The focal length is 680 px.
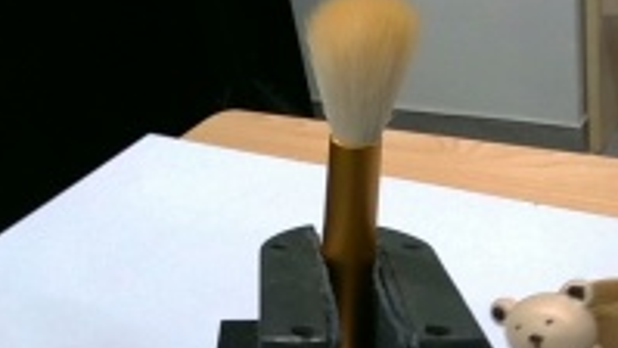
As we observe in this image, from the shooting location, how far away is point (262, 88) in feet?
5.820

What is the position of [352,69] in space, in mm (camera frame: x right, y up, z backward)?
(5, 13, -88)

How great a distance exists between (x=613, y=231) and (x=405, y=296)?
0.344 metres

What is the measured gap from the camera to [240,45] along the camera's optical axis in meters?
1.720

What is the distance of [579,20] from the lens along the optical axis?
1.451m

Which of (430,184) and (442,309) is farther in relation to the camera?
(430,184)

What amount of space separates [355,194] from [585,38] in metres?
1.508

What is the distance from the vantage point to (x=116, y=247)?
1.680 feet

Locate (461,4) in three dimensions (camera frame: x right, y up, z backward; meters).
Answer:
(0.344, 0.380, -1.593)

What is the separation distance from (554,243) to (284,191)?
0.209 meters

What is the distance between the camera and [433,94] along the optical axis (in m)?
1.767

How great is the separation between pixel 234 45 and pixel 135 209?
1201 millimetres

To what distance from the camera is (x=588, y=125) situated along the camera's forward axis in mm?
1551

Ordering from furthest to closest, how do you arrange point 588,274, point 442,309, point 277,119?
point 277,119
point 588,274
point 442,309

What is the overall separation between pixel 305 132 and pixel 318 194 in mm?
154

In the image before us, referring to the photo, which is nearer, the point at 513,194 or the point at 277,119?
the point at 513,194

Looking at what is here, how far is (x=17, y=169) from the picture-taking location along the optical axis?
1.442 meters

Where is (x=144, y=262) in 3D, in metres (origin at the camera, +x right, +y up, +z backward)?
(-0.120, -0.065, -0.484)

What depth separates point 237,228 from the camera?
1.619ft

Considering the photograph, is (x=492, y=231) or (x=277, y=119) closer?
(x=492, y=231)

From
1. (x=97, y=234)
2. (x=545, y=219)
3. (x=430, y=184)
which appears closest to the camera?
(x=545, y=219)

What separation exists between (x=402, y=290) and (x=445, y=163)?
1.510 feet

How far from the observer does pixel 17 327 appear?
0.450m
